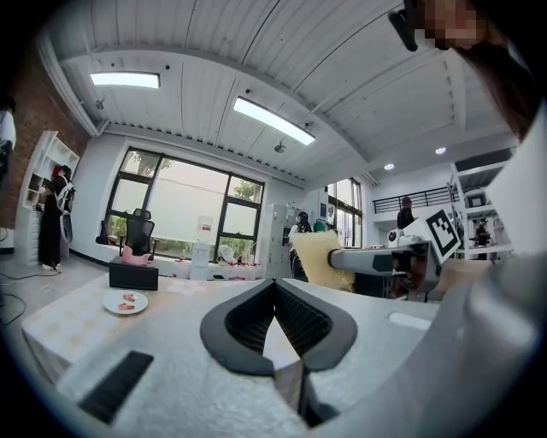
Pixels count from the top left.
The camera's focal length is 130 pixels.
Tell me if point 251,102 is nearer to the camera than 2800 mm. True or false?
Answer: true
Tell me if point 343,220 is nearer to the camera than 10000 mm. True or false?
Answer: true
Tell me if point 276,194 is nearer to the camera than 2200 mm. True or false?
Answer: false
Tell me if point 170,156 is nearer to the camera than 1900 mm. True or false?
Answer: false
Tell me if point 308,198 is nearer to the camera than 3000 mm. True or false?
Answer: false
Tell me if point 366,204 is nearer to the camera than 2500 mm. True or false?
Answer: false
